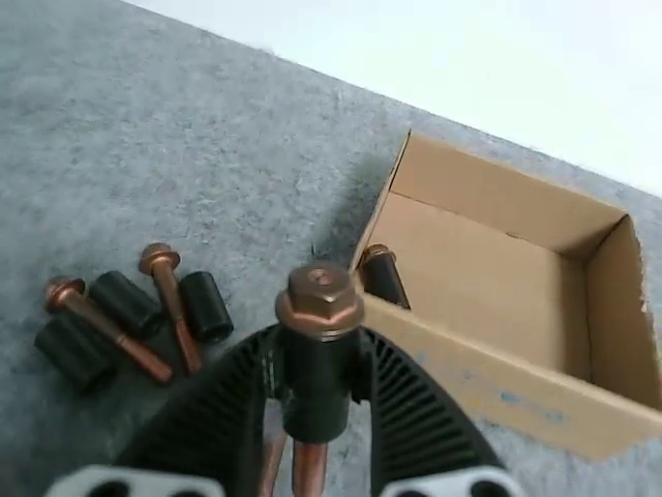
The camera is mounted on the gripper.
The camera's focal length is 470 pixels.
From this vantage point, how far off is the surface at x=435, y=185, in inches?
Somewhere near 12.7 inches.
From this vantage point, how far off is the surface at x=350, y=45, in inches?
Somewhere near 16.2 inches.
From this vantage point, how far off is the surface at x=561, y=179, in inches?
Somewhere near 15.8 inches.
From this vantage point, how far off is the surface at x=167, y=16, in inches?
Somewhere near 17.3 inches.
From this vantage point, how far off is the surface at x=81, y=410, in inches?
Somewhere near 7.7 inches.
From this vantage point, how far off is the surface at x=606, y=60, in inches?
Somewhere near 14.3 inches.
